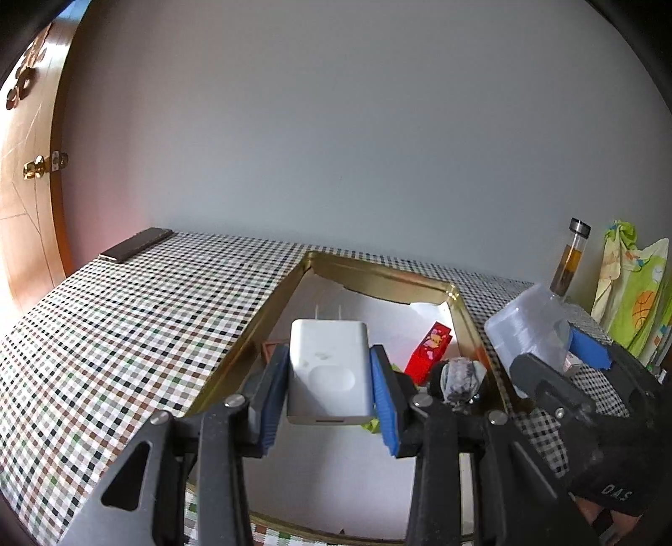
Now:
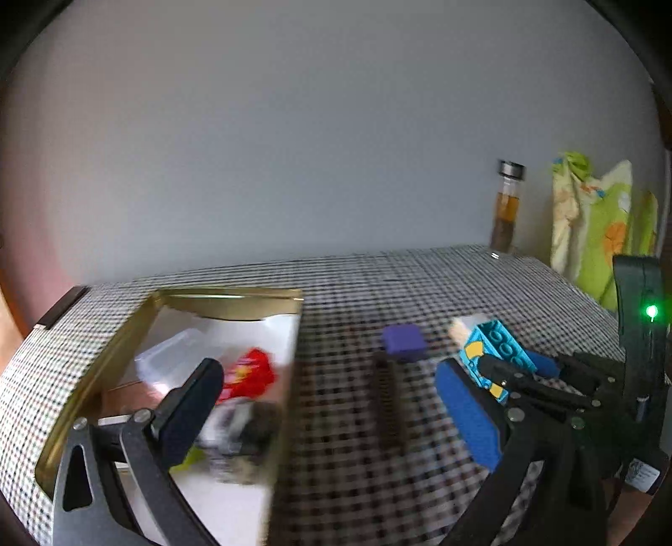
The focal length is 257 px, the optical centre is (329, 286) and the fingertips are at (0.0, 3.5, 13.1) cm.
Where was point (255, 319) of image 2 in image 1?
[405, 302]
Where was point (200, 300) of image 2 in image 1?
[355, 274]
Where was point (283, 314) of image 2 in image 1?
[430, 303]
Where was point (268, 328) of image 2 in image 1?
[417, 312]
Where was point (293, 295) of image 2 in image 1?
[447, 289]
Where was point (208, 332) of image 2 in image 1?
[360, 305]
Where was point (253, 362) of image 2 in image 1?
[440, 333]
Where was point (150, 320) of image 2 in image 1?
[297, 281]
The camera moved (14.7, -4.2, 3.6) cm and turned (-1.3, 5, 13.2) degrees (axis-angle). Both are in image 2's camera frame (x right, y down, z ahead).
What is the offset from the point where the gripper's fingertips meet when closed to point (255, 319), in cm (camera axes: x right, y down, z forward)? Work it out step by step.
In image 1: (405, 302)
Lens distortion: small
Corrected for the turn = (405, 302) rotated by (1.3, -5, -13.2) degrees = (382, 281)
Parallax in x = 382 - 255 = 127 px
Pixels from centre = 382 - 329 = 53 px
Depth = (focal length · move right - pixels from centre · move ahead) / parallax = (257 · 14.7 - 53 · 3.6) / 127 = (3777.9 - 190.8) / 127 = 3587.1 / 127 = 28.2 cm
Right of the camera ≈ -8.3 cm
Down from the camera ≈ 3.8 cm
Offset = (right, down, depth) - fingertips = (-8.3, 3.8, 28.2) - (0.0, 3.5, 13.1) = (-8.3, 0.3, 15.1) cm
Would the fingertips close on that exact spot? no
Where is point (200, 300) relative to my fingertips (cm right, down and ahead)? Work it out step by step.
In image 1: (355, 274)
Lens distortion: too large to triangulate
Estimated depth ≈ 26.6 cm
Right of the camera ≈ -14.6 cm
Down from the camera ≈ 1.7 cm
Offset = (right, down, depth) - fingertips = (-14.6, 1.7, 26.6) - (0.0, 3.5, 13.1) = (-14.6, -1.8, 13.5) cm
Would the fingertips close on that exact spot? no
